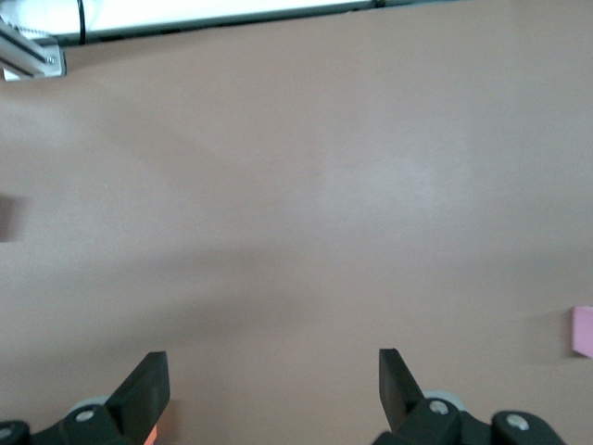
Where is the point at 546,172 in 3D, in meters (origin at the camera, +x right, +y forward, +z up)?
(0.353, 0.507, 0.073)

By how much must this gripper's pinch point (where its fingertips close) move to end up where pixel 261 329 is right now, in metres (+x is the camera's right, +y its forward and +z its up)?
(-0.042, 0.349, -0.091)

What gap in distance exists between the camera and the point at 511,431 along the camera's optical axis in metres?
0.092

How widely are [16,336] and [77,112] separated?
33.6 centimetres

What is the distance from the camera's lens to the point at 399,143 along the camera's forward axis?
1.666 ft

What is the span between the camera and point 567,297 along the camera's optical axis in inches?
20.07

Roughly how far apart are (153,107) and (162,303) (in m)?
0.282

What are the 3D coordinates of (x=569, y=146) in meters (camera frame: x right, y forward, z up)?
(0.386, 0.506, 0.111)

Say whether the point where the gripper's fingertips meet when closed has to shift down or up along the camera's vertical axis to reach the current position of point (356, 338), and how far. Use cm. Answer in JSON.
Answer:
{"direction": "down", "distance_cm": 10.5}

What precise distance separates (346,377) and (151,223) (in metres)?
0.357

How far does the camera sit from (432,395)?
51.2cm

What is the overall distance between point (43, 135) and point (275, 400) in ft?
1.668

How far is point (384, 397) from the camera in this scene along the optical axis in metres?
0.141

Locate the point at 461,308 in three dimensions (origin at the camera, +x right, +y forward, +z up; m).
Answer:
(0.234, 0.511, -0.121)

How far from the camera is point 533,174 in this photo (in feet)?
1.665

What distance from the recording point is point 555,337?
1.674 feet

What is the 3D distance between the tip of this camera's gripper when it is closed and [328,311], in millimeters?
359

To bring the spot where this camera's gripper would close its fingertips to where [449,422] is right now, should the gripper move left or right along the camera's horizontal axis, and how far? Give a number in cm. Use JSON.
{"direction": "right", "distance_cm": 5.2}

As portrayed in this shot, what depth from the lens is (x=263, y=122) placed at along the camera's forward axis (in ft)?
1.668

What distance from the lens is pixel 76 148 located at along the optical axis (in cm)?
51.3

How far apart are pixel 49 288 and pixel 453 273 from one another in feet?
1.907

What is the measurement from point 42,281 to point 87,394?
177 mm
